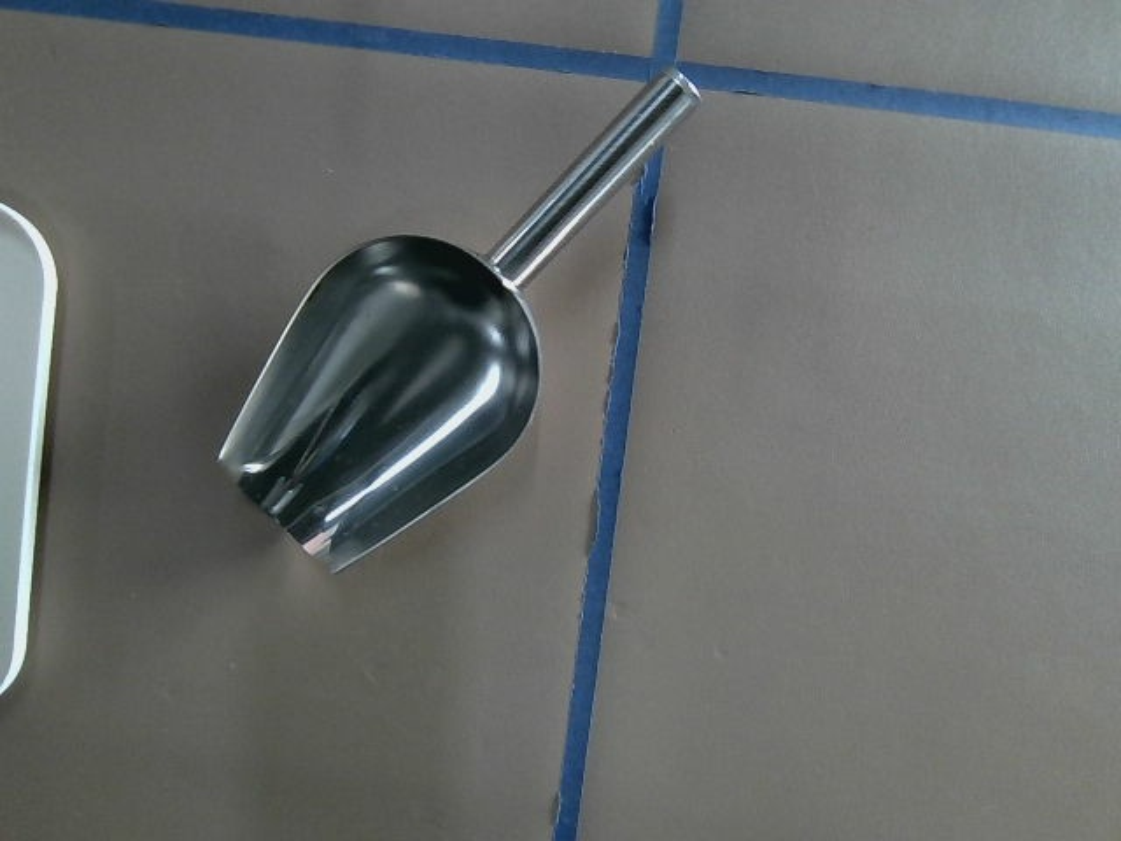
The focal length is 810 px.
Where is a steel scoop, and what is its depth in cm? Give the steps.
Pixel: (394, 389)
Edge pixels: (272, 515), (682, 77)
Span in pixels = √((682 − 272)² + (515 − 77)²) = 600 px
True span ≈ 23.4 cm
Depth = focal length × true span ÷ span in pixels = 810 × 23.4 ÷ 600 = 31.6 cm
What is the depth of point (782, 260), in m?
0.342
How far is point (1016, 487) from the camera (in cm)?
34.8
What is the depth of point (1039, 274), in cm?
34.1
